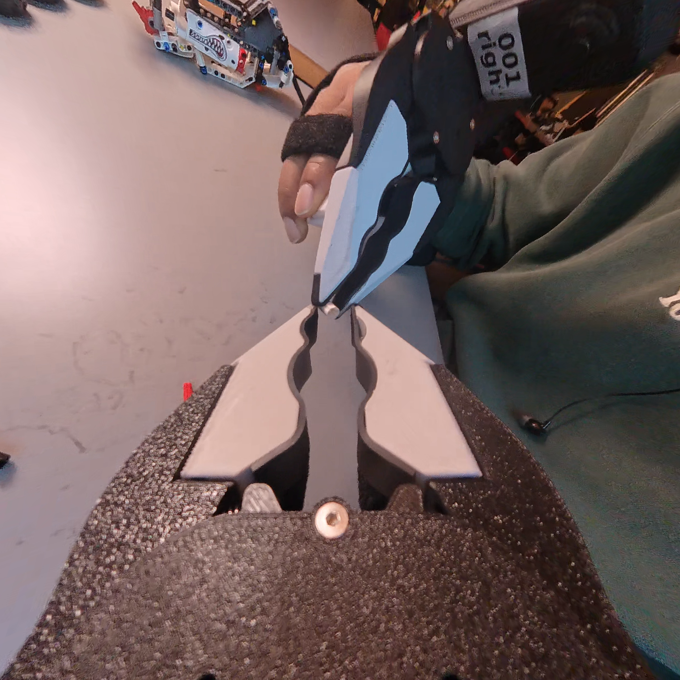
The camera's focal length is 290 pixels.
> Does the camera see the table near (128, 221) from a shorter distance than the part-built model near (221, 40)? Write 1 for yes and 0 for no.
1
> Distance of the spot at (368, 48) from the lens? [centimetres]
approx. 79.8 cm
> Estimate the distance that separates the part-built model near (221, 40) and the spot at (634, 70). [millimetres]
approx. 414 mm
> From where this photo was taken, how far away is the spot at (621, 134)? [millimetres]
approx. 264 mm
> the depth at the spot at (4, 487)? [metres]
approx. 0.117 m
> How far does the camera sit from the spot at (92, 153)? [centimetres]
approx. 21.8 cm
